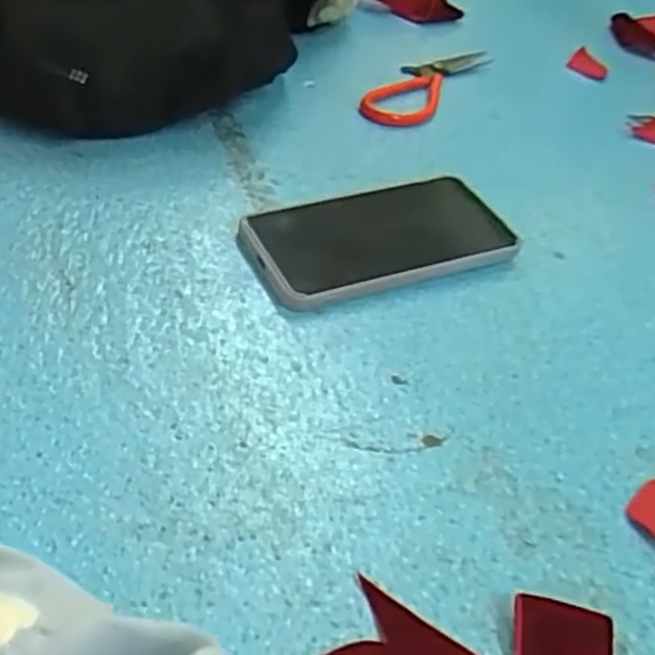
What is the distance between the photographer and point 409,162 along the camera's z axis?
568 millimetres

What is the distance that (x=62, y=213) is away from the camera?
0.463m

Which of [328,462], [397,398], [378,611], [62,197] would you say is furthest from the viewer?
[62,197]

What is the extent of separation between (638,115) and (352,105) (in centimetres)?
23.6

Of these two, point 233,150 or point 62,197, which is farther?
point 233,150

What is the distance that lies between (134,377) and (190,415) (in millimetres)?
37

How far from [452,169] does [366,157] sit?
0.059 meters

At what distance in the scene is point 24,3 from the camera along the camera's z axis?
47.0cm

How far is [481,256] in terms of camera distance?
1.645ft

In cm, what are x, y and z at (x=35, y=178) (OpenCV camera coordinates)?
(-18.4, -9.4, 47.8)

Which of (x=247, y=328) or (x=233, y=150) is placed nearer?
(x=247, y=328)

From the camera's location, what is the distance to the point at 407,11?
29.16 inches

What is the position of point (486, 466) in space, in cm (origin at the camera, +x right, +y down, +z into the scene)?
(7.4, 6.6, 40.9)

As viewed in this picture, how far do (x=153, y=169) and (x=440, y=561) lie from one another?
0.301m

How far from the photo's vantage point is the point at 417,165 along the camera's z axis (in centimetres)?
56.6

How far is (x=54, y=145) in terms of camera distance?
508 millimetres

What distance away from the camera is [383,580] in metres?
0.353

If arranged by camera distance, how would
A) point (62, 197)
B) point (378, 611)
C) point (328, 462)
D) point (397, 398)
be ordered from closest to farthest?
point (378, 611) < point (328, 462) < point (397, 398) < point (62, 197)

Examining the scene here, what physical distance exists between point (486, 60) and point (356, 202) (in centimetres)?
26.7

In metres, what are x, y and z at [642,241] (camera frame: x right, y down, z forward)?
(0.204, -0.059, 0.570)

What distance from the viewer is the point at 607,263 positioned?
54.3 cm

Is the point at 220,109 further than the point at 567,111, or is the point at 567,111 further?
the point at 567,111

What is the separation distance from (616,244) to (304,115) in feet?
0.761
